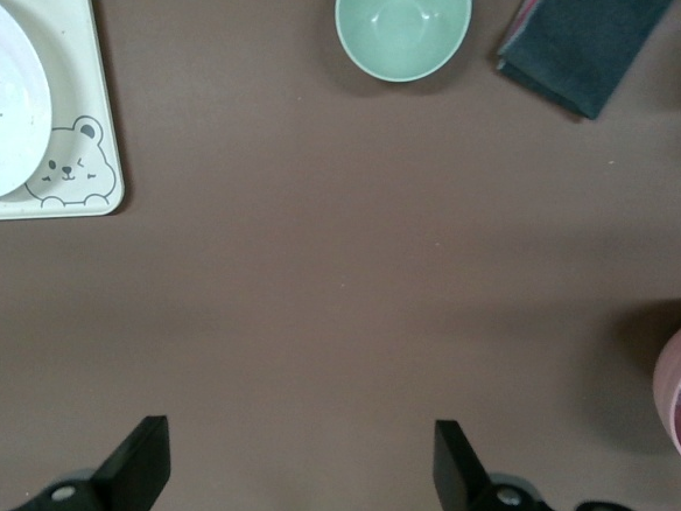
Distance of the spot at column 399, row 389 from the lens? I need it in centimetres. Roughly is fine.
56 centimetres
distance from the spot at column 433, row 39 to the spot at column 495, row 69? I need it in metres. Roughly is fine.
0.07 metres
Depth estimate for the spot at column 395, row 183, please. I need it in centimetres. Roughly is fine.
50 centimetres
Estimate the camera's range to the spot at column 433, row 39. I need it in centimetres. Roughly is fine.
45 centimetres
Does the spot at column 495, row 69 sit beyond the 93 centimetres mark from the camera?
No
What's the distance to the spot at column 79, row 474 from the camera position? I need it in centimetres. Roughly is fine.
64 centimetres
